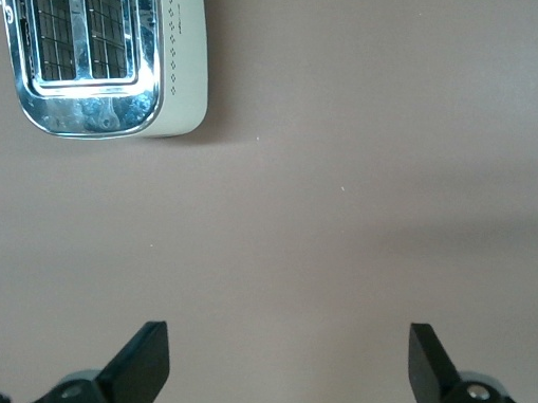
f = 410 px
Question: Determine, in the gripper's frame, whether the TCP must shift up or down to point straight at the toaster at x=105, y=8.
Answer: Move up.

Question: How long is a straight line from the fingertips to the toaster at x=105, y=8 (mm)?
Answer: 410 mm from the fingertips.

